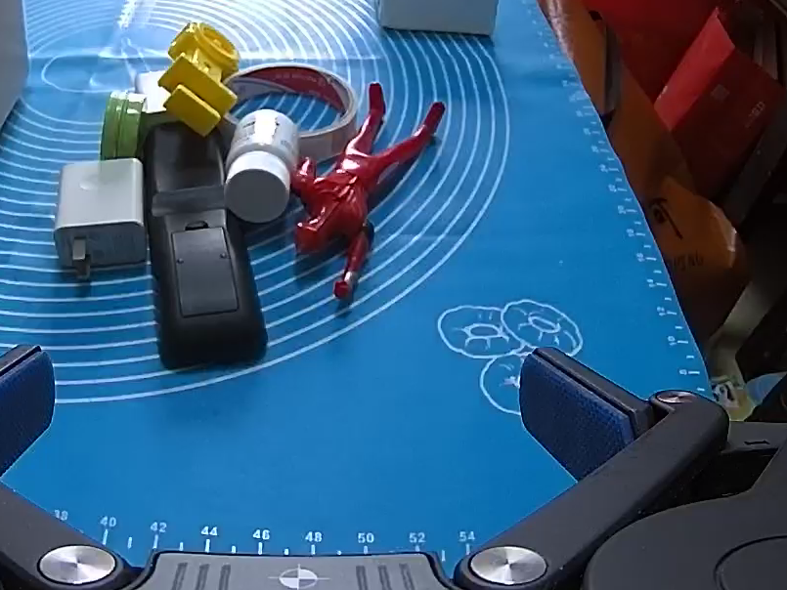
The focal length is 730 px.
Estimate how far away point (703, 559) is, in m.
0.05
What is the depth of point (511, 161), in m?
0.43
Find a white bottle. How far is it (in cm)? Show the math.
Position in the image: (265, 146)
Edges: (228, 158), (292, 173)
Size in the image = √((292 − 228)² + (173 − 158)²) = 66 px
True size ≈ 3.2 cm
Depth = focal length × true size / size in the image = 730 × 3.2 / 66 = 35.4 cm
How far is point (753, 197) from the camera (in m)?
0.75
